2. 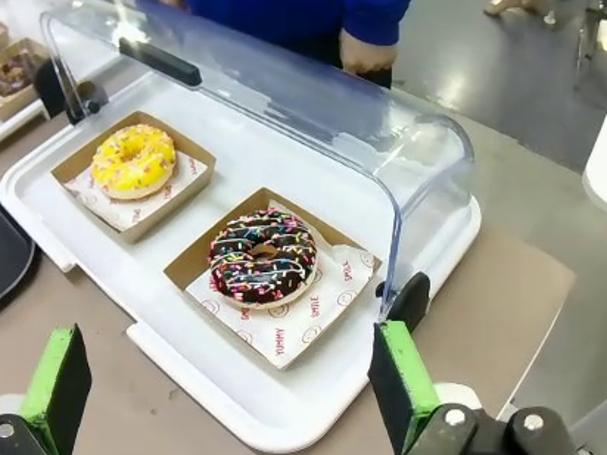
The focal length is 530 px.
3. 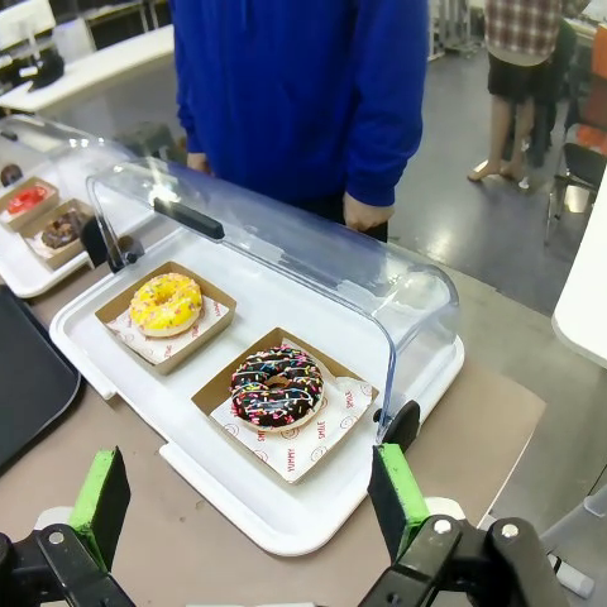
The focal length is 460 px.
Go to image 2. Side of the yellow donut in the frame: left.
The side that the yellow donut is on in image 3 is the left.
